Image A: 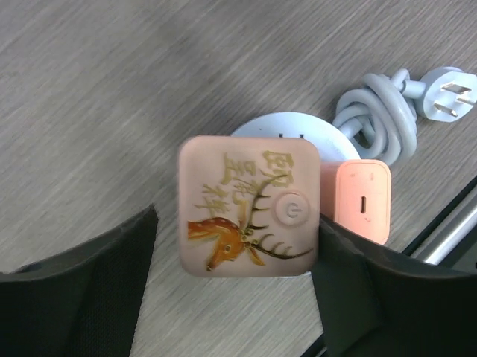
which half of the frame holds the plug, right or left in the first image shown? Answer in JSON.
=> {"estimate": "right"}
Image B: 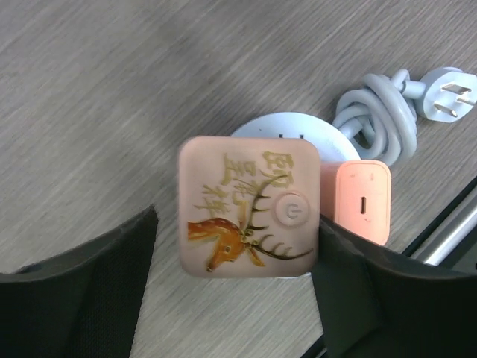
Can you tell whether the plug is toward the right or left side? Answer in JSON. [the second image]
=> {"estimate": "right"}
